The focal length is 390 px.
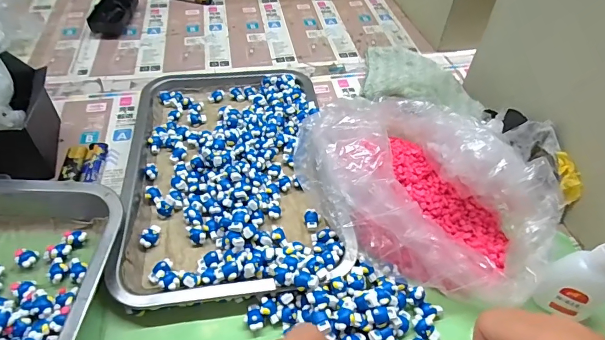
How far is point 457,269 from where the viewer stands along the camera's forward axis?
1.037ft

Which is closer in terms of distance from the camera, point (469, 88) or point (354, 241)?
point (354, 241)

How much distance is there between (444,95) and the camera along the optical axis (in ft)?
1.647

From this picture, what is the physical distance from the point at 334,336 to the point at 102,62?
488mm

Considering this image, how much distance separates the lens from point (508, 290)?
1.008 feet

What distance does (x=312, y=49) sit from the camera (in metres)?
0.604

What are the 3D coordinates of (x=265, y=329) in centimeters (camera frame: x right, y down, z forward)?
(-2.9, 12.6, 31.1)

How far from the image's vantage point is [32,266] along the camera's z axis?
334 millimetres

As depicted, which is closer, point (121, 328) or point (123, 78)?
point (121, 328)

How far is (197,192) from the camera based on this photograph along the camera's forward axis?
1.287ft

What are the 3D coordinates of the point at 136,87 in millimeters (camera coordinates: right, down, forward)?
(-220, -110, 519)

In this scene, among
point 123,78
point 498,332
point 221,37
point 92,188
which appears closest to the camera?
point 498,332

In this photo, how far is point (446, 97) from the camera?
1.637 feet

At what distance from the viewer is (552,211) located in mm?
329

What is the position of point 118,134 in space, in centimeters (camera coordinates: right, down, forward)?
(-21.6, -4.2, 46.0)

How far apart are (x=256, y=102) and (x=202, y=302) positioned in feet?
0.858

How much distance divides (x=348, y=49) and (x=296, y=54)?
0.269 ft

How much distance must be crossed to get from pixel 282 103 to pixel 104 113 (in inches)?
8.65

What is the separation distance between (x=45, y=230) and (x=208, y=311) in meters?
0.176

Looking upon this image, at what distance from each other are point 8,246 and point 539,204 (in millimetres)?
470

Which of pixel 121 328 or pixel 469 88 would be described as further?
pixel 469 88

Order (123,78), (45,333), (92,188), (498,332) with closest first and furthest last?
(498,332) → (45,333) → (92,188) → (123,78)

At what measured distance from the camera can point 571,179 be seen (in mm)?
376
